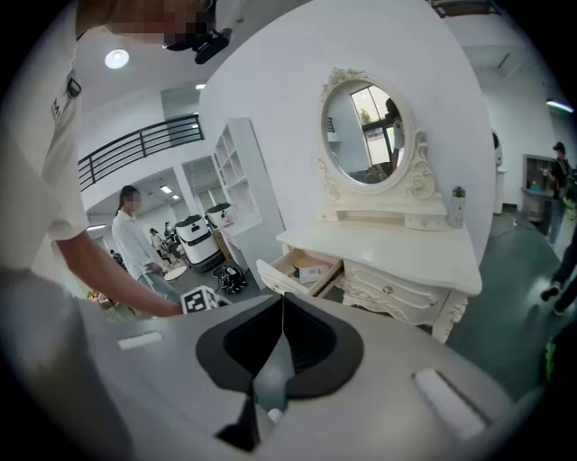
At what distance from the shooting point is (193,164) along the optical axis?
283.4 cm

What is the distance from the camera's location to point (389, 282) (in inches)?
13.89

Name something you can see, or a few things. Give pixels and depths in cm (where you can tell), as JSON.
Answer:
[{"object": "open drawer", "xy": [297, 268], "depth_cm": 74.9}, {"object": "oval mirror", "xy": [366, 135]}]

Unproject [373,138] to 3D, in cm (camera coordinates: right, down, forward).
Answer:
(44.9, -46.9, 55.0)

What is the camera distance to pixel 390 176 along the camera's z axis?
21.59 inches

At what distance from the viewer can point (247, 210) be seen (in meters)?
2.023

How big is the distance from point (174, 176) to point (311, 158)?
11.527ft

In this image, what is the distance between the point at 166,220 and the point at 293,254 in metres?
3.764

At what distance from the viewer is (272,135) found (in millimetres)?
1142

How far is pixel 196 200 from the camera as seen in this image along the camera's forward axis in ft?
9.703

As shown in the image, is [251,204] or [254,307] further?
[251,204]

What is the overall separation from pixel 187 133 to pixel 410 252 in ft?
14.408

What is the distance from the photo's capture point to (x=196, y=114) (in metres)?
2.517

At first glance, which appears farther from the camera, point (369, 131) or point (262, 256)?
point (262, 256)

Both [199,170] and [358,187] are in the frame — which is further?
[199,170]

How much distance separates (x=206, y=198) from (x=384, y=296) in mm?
3853

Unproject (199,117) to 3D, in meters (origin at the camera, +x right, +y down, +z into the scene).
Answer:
(-2.243, -2.898, 2.556)

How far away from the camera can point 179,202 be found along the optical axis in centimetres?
299.4
